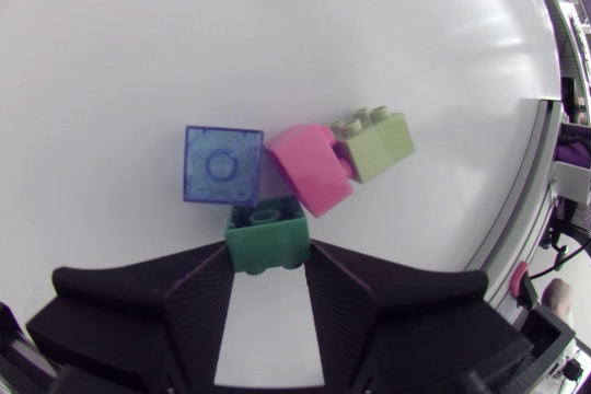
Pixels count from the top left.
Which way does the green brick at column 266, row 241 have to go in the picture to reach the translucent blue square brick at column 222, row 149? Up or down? up
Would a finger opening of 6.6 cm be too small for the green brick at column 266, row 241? no
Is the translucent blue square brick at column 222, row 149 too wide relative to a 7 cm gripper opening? no
